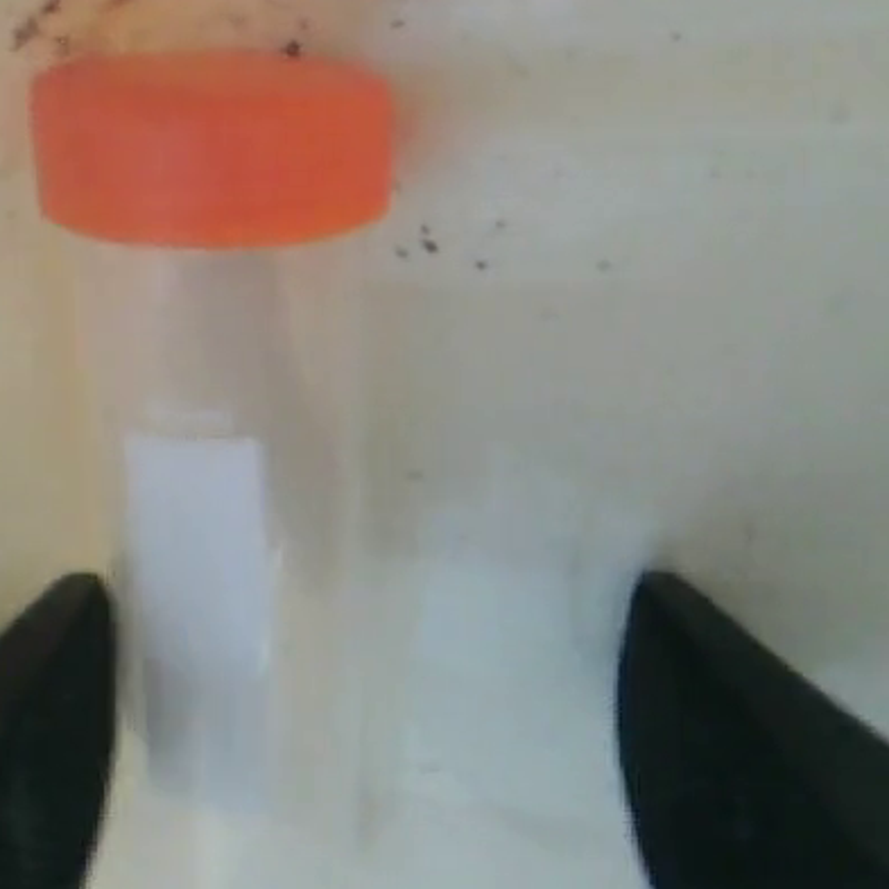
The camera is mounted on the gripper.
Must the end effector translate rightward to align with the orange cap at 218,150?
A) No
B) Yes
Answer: A) No
